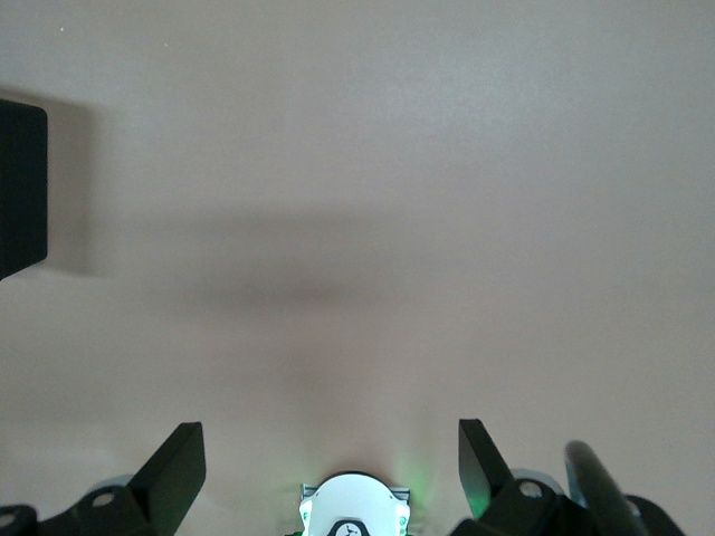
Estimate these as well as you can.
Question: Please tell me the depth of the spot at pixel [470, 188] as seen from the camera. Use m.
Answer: The camera is 0.591 metres from the spot at pixel [470, 188].

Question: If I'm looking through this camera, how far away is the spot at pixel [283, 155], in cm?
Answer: It's about 59.7 centimetres away.

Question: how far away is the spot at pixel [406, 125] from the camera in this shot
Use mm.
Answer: 574 millimetres, roughly.

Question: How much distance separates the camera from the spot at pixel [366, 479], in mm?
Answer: The spot at pixel [366, 479] sits about 726 millimetres away.

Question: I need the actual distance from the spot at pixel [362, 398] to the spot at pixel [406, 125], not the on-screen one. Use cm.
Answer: I'd say 42.0 centimetres.

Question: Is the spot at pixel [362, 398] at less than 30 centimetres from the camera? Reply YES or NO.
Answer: NO

